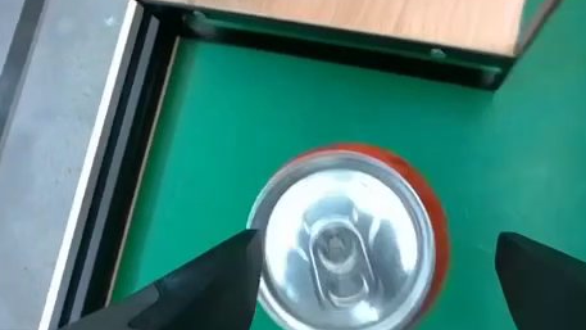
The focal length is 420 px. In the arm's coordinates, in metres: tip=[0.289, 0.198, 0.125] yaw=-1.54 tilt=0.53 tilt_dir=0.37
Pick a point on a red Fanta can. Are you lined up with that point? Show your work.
Red Fanta can: pixel (345, 247)
Where the gripper would land: (381, 247)
Gap right in the picture ≈ -0.010 m
Gap up in the picture ≈ 0.000 m
Picture right, in the arm's axes = (cos(yaw), sin(yaw)) = (cos(-1.54), sin(-1.54)) = (0.031, -1.000)
Picture up, in the arm's axes = (-sin(yaw), cos(yaw)) = (1.000, 0.031)
Move = gap right × picture right + gap up × picture up = -0.010 × (0.031, -1.000) + 0.000 × (1.000, 0.031) = (0.000, 0.010) m
New position = tip + move = (0.289, 0.198) + (0.000, 0.010) = (0.289, 0.208) m
Distance to move = √(0.000² + 0.010²) = 0.010 m
Lined up (within 0.02 m)? 0.010 < 0.02, so yes
